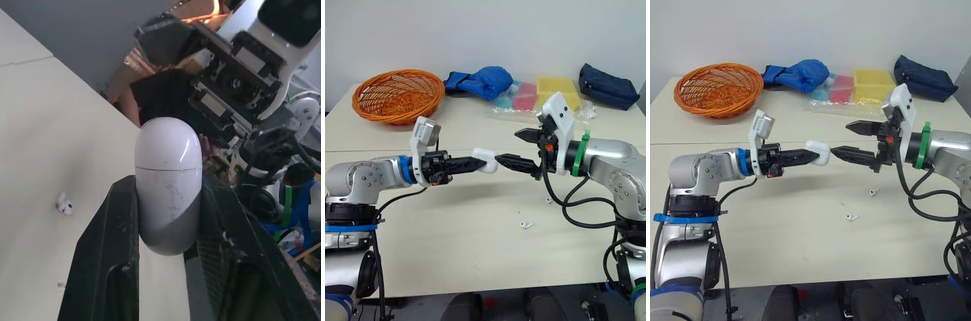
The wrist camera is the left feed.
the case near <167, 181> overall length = 4 cm
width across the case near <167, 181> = 2 cm
